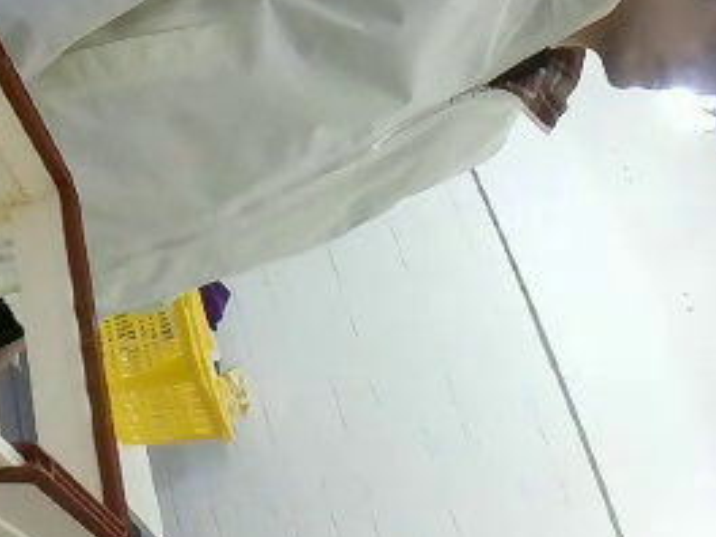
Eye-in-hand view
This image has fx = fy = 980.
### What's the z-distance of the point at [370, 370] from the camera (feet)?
Approximately 16.4 ft

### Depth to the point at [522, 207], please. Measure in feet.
Approximately 17.5 ft

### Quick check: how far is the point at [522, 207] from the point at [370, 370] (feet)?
Approximately 4.1 ft

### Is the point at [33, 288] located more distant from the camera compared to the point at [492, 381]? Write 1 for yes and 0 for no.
0

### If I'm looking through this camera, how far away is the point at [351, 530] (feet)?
Approximately 15.2 ft

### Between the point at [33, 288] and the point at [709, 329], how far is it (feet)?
Approximately 15.9 ft

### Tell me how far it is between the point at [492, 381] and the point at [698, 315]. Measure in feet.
Approximately 3.8 ft

